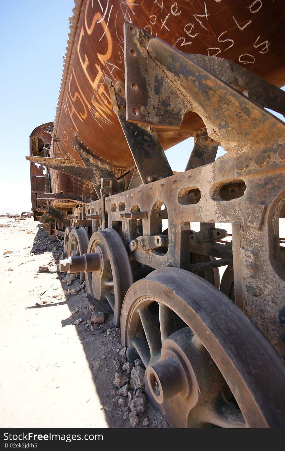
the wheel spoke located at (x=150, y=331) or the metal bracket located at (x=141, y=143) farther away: The metal bracket.
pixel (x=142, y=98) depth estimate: 1.34 m.
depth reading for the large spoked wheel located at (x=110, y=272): 2.21 m.
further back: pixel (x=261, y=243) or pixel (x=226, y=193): Pixel (x=226, y=193).
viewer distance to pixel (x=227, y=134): 1.05 m.
